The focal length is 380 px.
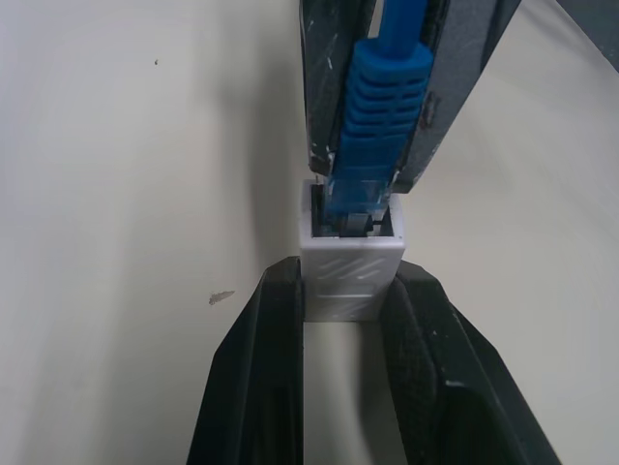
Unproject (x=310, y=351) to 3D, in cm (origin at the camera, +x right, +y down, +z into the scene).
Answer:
(0.0, 2.9, 9.4)

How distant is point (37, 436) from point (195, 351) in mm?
39

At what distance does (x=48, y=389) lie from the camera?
9.1cm

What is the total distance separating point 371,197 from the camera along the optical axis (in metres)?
0.069

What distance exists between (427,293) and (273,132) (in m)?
0.092

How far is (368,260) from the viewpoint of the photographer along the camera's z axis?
0.077 metres

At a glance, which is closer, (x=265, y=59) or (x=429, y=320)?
(x=429, y=320)

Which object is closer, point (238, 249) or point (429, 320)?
point (429, 320)

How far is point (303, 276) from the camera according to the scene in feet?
0.268

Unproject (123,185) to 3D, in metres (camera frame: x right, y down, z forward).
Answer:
(-0.061, -0.016, 0.125)

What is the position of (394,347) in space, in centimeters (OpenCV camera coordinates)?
(1.8, 2.4, 8.0)

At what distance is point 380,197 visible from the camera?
6.9cm

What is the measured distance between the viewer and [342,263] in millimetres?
78

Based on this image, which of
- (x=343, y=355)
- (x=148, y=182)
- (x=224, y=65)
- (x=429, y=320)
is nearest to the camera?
(x=429, y=320)

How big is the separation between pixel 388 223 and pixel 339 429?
0.157ft

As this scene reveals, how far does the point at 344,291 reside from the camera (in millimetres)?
85

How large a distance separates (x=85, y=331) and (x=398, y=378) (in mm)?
80

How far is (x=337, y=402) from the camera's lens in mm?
88

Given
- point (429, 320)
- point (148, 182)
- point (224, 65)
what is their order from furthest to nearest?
1. point (224, 65)
2. point (148, 182)
3. point (429, 320)

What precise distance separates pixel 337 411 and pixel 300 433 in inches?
1.08

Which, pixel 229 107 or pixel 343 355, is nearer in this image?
pixel 343 355

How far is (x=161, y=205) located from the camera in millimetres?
121

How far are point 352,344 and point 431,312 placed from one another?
0.102 ft
